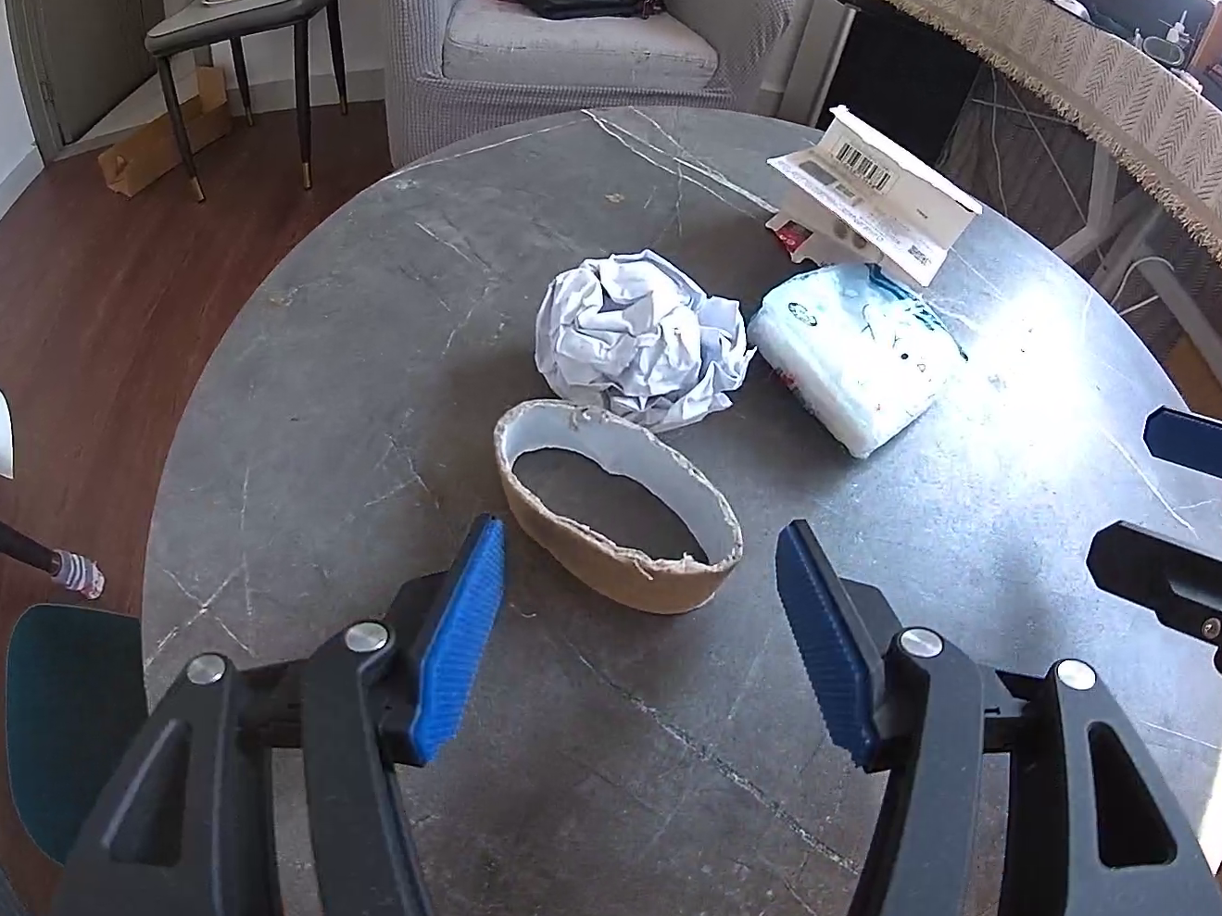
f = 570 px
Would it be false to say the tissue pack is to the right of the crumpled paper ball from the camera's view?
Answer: no
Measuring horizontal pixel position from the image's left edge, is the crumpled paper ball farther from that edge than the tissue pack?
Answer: no
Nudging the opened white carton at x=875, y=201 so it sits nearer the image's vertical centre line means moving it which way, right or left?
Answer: left
